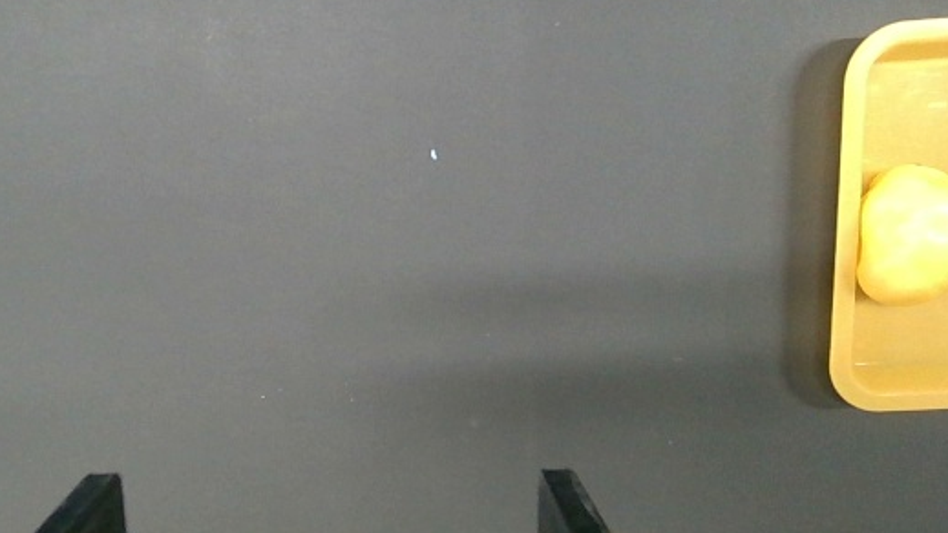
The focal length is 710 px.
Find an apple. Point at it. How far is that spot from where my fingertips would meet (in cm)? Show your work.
Where the fingertips would meet: pixel (333, 518), depth ≈ 16.4 cm
Apple: pixel (906, 265), depth ≈ 44.8 cm
Ahead = object depth − fingertip depth = 44.8 − 16.4 = 28.4 cm
Right of the fingertips ≈ 34.8 cm
Down from the fingertips ≈ -5.3 cm
Total distance = √(ahead² + right² + down²) = √(28.4² + 34.8² + (-5.3)²) = 45.2 cm
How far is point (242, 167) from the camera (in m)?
0.498
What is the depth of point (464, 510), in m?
0.539
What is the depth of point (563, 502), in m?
0.134
